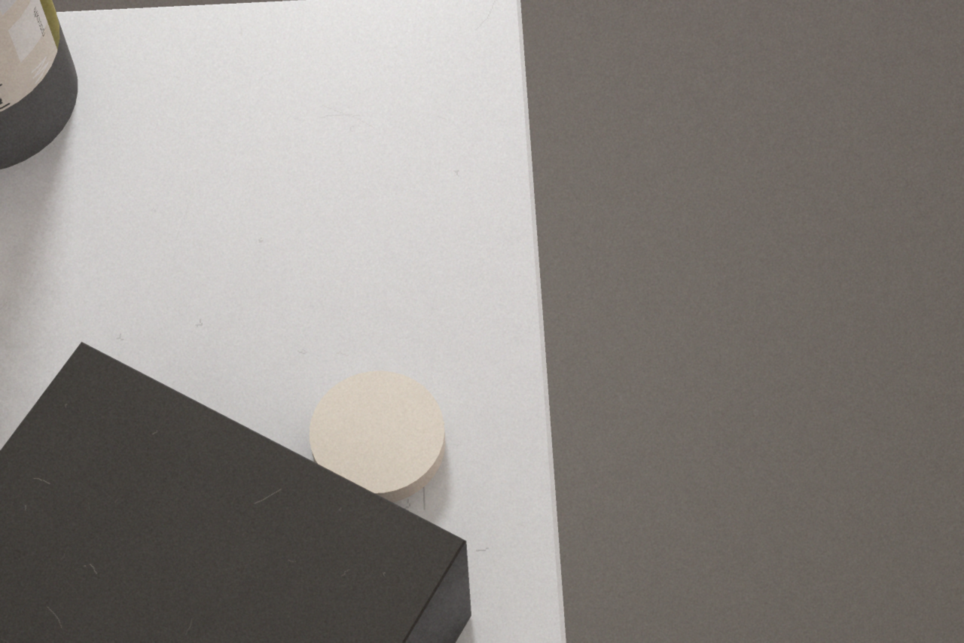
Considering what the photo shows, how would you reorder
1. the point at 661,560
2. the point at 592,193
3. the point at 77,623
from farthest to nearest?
the point at 592,193 > the point at 661,560 > the point at 77,623

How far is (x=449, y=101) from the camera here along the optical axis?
0.867m

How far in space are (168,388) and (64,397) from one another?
1.55 inches

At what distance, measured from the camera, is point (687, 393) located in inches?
67.60

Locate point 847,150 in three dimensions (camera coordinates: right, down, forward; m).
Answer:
(0.361, -0.168, 1.842)

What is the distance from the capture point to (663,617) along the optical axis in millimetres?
1613

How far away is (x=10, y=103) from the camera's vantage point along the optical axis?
820 millimetres

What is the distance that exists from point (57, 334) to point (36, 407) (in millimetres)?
112

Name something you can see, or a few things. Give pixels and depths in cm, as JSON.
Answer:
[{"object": "cap", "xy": [379, 433], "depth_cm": 77.3}]

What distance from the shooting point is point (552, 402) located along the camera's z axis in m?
1.715

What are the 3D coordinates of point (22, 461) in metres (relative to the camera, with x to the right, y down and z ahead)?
(-0.171, 0.052, 0.694)

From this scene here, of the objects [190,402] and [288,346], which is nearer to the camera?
[190,402]

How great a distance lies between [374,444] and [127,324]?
128mm

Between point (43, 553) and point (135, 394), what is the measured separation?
2.76 inches

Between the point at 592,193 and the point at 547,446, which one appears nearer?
the point at 547,446

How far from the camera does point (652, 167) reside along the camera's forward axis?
1.837 metres

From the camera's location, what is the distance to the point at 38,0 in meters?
0.803

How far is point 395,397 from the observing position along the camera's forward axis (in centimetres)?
78.0
